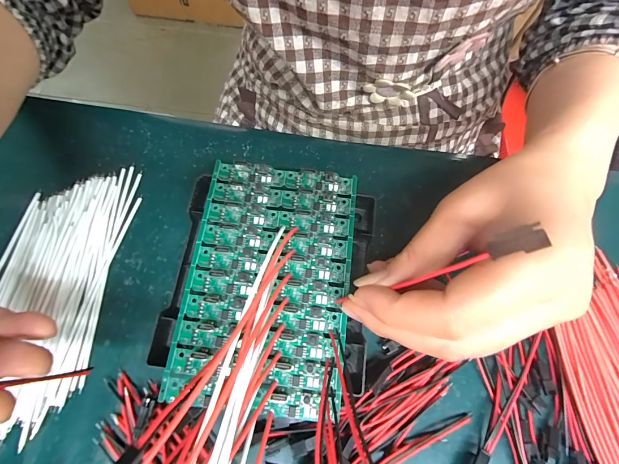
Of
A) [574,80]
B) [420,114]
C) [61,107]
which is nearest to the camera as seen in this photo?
[574,80]

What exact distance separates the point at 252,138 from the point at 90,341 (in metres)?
0.170

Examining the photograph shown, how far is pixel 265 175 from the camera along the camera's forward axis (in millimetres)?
201

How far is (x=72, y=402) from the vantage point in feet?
0.580

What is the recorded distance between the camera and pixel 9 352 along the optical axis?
0.128 meters

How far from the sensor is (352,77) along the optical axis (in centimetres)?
24.3

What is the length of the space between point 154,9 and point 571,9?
4.436 feet

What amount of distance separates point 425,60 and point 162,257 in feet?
0.733

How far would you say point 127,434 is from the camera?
0.556ft

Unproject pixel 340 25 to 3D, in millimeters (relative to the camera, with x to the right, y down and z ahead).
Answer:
(20, -131, 199)

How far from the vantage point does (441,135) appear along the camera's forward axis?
0.302m

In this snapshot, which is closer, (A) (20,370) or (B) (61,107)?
(A) (20,370)

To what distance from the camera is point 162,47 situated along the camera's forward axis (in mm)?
1218

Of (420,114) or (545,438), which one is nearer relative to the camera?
(545,438)

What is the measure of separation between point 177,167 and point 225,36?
131.4 cm

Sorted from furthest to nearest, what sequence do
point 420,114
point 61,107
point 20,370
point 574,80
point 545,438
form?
point 420,114 > point 61,107 > point 574,80 > point 545,438 > point 20,370

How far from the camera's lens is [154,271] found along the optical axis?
0.204m

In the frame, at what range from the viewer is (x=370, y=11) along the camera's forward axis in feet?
0.612

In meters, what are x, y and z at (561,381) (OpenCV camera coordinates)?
(0.146, 0.087, 0.182)

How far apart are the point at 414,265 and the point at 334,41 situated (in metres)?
0.165

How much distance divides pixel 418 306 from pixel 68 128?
277 millimetres

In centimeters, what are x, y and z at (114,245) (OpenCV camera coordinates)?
(-12.8, 0.9, 20.6)

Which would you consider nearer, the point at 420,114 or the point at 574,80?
the point at 574,80
